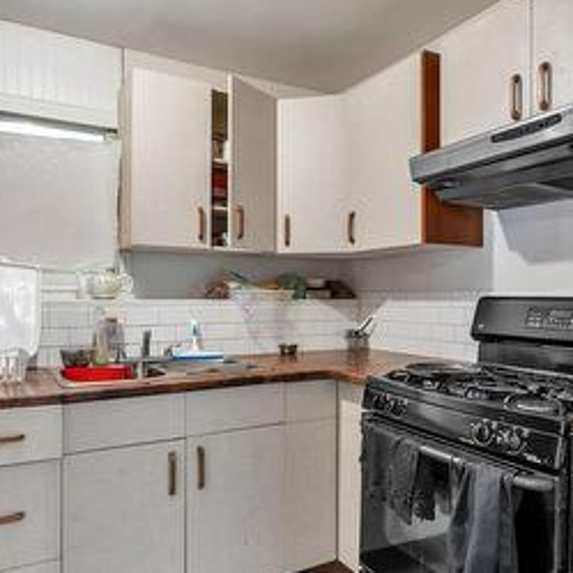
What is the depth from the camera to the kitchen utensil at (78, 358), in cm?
221.1
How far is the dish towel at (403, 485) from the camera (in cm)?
163.7
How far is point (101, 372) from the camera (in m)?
2.070
